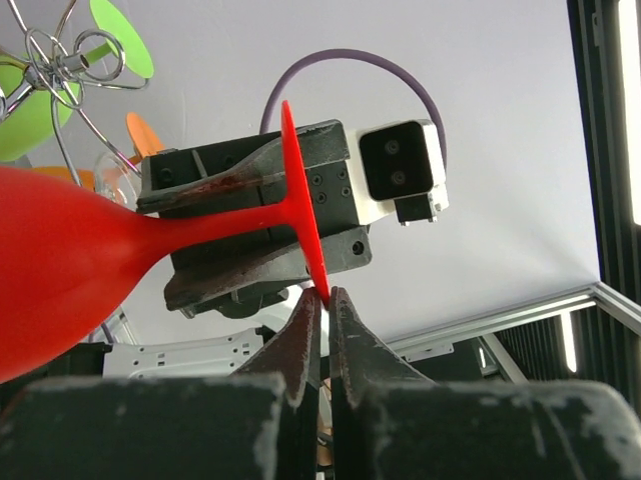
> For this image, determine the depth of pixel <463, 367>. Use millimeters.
1001 millimeters
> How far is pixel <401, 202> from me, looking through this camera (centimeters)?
25.6 centimeters
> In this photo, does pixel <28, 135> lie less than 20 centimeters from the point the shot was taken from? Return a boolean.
False
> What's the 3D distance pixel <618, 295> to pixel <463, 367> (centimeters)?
37.0 centimeters
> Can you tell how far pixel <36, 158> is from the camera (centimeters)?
75.4 centimeters
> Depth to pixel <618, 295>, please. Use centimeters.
77.1 centimeters
